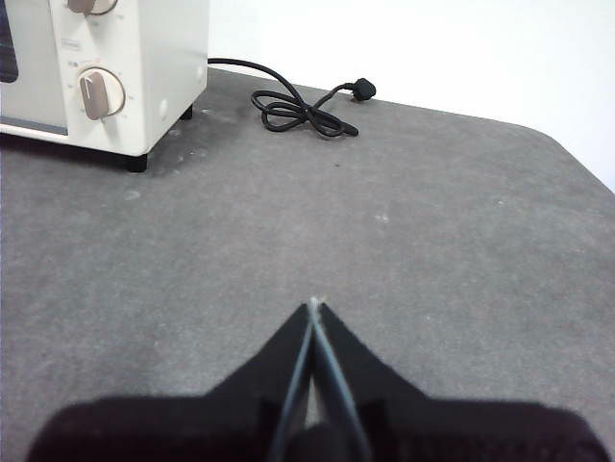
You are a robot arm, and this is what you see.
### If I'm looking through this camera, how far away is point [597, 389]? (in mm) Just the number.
285

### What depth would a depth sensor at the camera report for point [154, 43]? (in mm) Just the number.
346

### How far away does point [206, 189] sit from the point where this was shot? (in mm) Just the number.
402

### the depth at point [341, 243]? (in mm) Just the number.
369

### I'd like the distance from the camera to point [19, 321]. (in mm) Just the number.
246

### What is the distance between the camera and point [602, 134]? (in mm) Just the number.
747

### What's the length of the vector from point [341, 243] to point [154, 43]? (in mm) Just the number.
221

